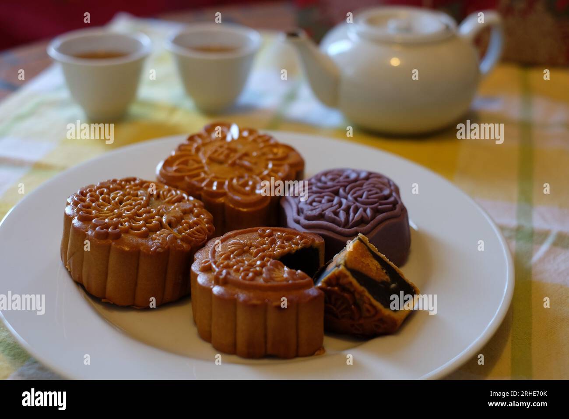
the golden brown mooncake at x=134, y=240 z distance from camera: 48 cm
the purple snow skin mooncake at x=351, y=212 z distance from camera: 51 cm
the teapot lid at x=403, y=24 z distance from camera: 66 cm
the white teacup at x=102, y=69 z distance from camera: 65 cm
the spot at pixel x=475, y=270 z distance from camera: 50 cm
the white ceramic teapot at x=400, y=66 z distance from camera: 64 cm
